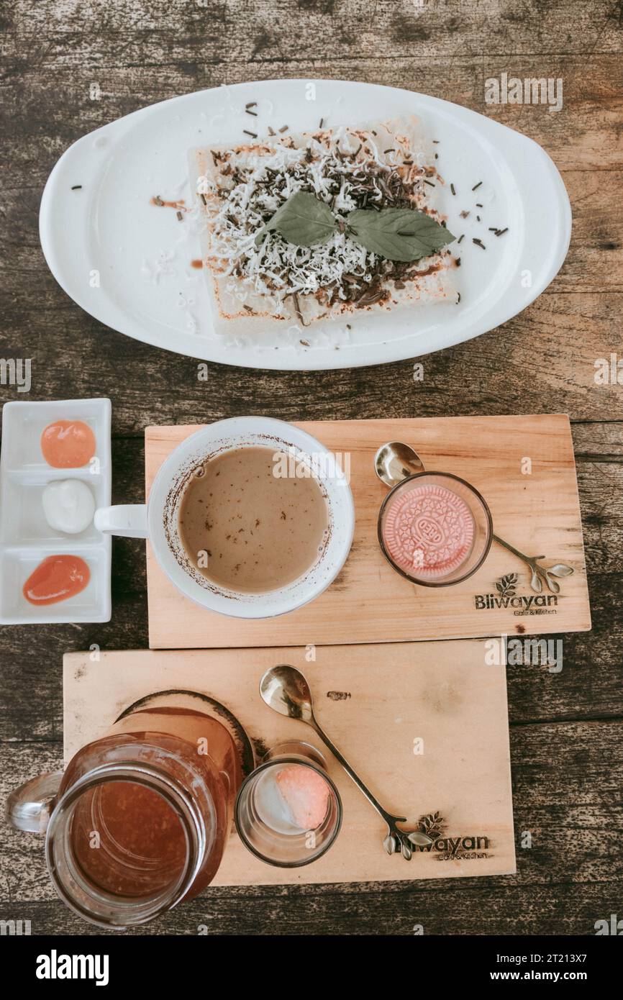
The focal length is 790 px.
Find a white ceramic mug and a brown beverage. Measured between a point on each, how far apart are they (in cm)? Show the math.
White ceramic mug: pixel (173, 491), depth ≈ 39.3 cm
Brown beverage: pixel (253, 521), depth ≈ 41.5 cm
Offset in the image plane ≈ 4.1 cm
Depth offset = 41.5 − 39.3 = 2.2 cm
Total distance = √(offset in the image plane² + depth offset²) = √(4.1² + 2.2²) = 4.7 cm
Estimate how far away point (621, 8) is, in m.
0.510
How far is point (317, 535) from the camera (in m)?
0.411
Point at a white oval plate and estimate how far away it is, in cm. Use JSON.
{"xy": [163, 248], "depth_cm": 48.1}
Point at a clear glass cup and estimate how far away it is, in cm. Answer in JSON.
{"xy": [138, 809], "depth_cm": 37.1}
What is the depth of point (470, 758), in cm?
43.7
